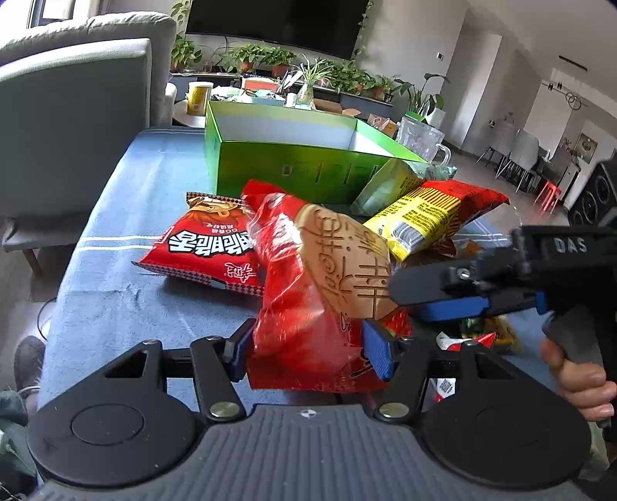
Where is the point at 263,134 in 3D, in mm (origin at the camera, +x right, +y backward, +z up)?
(-70, -439, 202)

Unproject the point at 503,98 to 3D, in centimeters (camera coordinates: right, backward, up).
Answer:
(313.6, -327.4, 255.4)

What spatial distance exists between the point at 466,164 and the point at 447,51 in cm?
158.1

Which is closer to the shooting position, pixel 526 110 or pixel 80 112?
pixel 80 112

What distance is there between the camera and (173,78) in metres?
1.766

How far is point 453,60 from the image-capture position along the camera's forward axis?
2845mm

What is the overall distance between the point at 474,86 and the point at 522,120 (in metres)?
1.587

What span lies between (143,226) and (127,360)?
0.188 meters

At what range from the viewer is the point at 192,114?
0.850 meters

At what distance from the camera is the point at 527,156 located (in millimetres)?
2968

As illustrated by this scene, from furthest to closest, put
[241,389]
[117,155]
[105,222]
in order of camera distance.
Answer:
1. [117,155]
2. [105,222]
3. [241,389]

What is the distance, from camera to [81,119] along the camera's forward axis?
38.0 cm

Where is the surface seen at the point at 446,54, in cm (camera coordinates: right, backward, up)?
(173.7, -261.6, 252.9)

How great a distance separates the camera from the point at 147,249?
0.695 feet

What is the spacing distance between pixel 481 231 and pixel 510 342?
0.243 metres

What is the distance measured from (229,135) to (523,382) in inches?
18.32

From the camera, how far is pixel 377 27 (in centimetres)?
218.2

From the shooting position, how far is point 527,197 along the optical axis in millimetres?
3440

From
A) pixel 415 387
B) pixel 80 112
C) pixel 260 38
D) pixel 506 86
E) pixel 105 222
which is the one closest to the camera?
pixel 415 387

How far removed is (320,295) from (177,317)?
0.101 m

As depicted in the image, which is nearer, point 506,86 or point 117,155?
point 117,155

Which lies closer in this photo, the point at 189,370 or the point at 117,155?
the point at 189,370

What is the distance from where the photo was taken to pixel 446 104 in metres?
3.360
